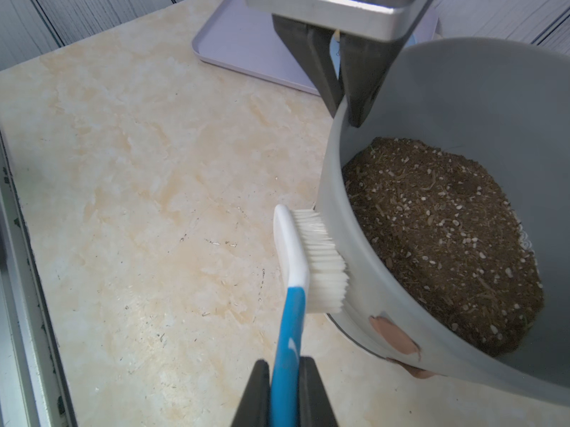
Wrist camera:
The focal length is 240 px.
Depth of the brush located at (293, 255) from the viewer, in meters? about 0.112 meters
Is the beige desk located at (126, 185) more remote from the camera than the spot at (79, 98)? no
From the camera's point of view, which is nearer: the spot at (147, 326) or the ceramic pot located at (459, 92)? the ceramic pot located at (459, 92)
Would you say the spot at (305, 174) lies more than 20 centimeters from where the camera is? yes
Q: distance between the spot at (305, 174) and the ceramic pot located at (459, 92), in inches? about 6.8 inches
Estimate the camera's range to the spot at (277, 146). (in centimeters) about 33.9 centimeters
